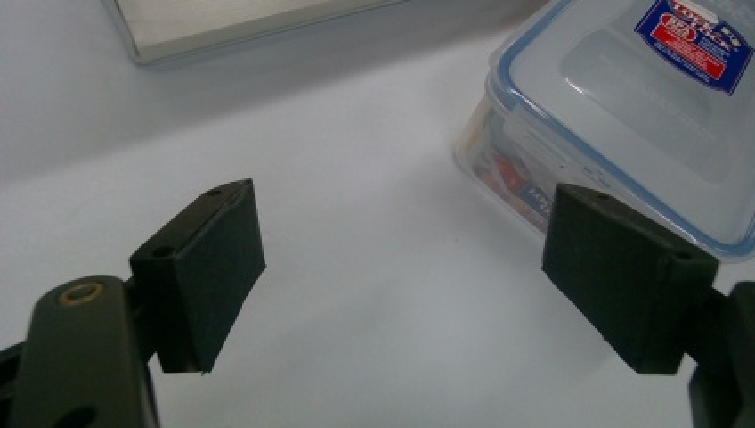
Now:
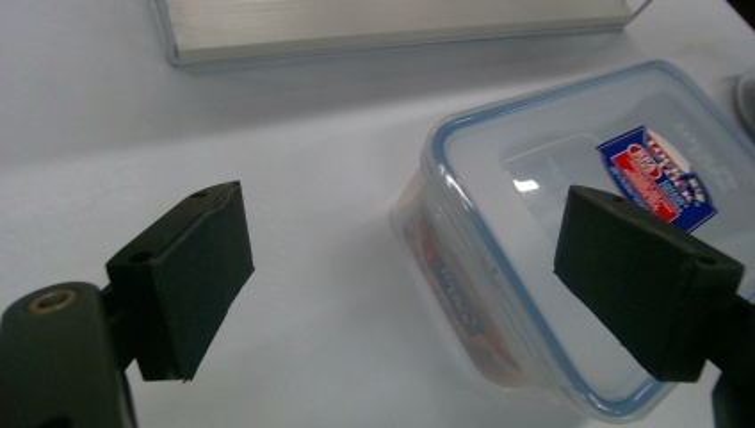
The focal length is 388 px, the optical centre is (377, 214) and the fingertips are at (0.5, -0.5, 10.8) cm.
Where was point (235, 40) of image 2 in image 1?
[195, 28]
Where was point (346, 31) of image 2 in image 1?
[311, 0]
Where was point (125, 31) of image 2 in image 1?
[85, 36]
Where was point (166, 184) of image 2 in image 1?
[146, 184]
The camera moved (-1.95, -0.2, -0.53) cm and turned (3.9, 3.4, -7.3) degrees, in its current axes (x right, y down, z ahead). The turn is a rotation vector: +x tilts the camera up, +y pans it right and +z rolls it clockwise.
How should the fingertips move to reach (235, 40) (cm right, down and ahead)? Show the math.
Match in image 1: (195, 28)
Lens distortion: small
With the camera's turn undone = (195, 28) rotated by (-3.9, -3.4, 7.3) degrees = (196, 32)
Parallax in x = 196 - 235 = -39 px
Pixels from centre = 196 - 377 = -181 px
Depth = (focal length × move right - pixels from centre × move ahead) / parallax = (388 × (-1.95) - (-181) × (-0.53)) / (-39) = (-756.6 - 95.93) / (-39) = -852.53 / (-39) = 21.9 cm
Right of the camera = (x - centre x) × depth / focal length = (235 - 377) × 21.9 / 388 = -8.0 cm
Down from the camera = (y - centre y) × depth / focal length = (40 - 214) × 21.9 / 388 = -9.8 cm
From the fingertips = (right, down, depth) - fingertips = (-8.0, -9.8, 21.9) - (0.5, -0.5, 10.8) = (-8.5, -9.3, 11.1) cm
Would closing now pinch that exact spot? no
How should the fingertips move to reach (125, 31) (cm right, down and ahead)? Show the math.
Match in image 1: (85, 36)
Lens distortion: small
With the camera's turn undone = (85, 36) rotated by (-3.9, -3.4, 7.3) degrees = (82, 23)
Parallax in x = 82 - 125 = -43 px
Pixels from centre = 82 - 377 = -295 px
Depth = (focal length × move right - pixels from centre × move ahead) / parallax = (388 × (-1.95) - (-295) × (-0.53)) / (-43) = (-756.6 - 156.35) / (-43) = -912.95 / (-43) = 21.2 cm
Right of the camera ≈ -14.0 cm
Down from the camera ≈ -10.1 cm
From the fingertips = (right, down, depth) - fingertips = (-14.0, -10.1, 21.2) - (0.5, -0.5, 10.8) = (-14.5, -9.6, 10.4) cm
Would closing now pinch that exact spot? no
